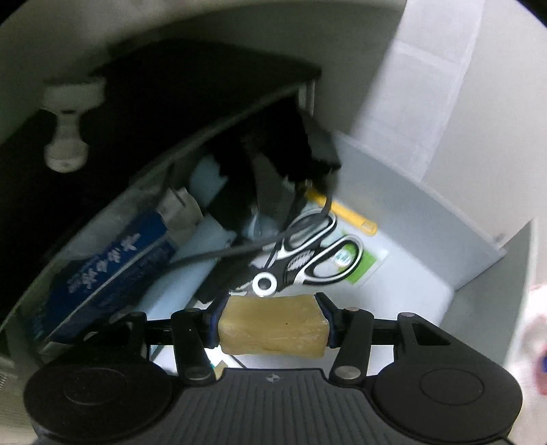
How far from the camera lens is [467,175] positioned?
0.215m

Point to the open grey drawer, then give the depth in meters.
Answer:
(403, 185), 0.222 meters

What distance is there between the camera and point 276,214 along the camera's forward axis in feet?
0.811

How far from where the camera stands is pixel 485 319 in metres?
0.151

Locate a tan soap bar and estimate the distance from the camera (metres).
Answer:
(274, 327), 0.101 metres

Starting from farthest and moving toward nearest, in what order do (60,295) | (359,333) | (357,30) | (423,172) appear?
(423,172)
(357,30)
(60,295)
(359,333)

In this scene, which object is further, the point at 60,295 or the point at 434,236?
the point at 434,236

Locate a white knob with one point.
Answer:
[67, 130]

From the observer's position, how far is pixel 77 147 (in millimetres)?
155

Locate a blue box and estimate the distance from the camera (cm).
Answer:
(113, 264), 20.0 cm

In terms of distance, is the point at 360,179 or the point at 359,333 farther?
the point at 360,179

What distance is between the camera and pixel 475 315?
0.172 m

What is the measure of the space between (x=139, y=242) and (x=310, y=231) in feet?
0.604

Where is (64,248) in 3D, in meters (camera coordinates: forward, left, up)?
(0.142, 0.156, -0.006)

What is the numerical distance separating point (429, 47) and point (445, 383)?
26.0cm

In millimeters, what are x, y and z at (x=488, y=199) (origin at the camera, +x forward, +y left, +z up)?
(209, -241, 45)

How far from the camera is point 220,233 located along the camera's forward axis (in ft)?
0.801

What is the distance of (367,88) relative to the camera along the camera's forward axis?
23.8 cm

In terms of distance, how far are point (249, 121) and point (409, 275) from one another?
24.5 cm

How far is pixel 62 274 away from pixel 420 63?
1.266ft

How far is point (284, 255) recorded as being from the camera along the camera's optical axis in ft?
0.893
